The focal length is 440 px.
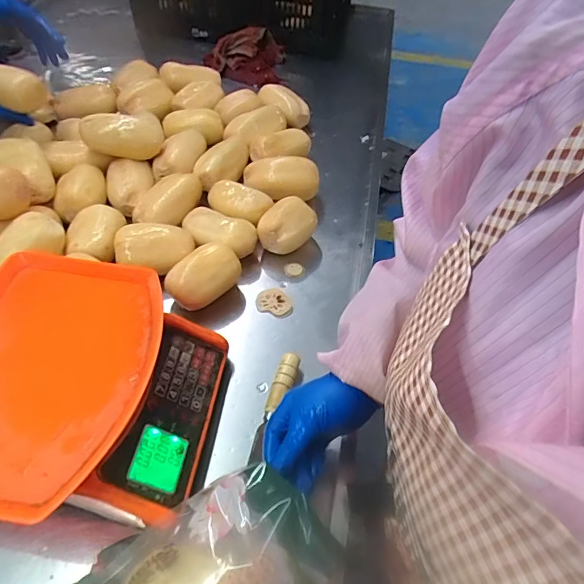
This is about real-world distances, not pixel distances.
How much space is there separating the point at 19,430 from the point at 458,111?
456 mm

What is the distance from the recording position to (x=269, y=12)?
1.166 m

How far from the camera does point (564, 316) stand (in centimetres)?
18.7

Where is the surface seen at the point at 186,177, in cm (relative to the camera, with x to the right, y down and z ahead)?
(-18.2, -19.8, 75.6)

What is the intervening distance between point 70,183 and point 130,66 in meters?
0.386

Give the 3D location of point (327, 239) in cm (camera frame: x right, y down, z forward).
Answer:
(6.2, -9.4, 77.4)

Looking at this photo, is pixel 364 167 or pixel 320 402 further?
pixel 364 167

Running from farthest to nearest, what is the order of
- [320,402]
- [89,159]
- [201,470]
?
1. [89,159]
2. [201,470]
3. [320,402]

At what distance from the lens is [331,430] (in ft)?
1.456

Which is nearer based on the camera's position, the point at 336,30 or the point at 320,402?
the point at 320,402

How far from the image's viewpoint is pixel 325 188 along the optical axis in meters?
0.862

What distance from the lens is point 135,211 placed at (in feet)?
2.390

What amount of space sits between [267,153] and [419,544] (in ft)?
2.296

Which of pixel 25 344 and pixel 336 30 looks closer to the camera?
pixel 25 344

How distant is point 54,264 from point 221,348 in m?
0.231

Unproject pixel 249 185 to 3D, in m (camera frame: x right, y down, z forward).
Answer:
(-0.076, -0.190, 0.779)

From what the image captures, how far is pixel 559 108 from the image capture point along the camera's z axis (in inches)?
7.61

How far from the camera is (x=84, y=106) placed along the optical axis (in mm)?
922

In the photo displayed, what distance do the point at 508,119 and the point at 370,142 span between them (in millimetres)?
776

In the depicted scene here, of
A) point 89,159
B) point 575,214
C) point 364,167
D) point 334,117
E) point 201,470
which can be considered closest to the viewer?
point 575,214

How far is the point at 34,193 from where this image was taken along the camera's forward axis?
0.685 m

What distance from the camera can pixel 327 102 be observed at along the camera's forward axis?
1136mm

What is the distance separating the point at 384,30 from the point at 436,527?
142.3 cm
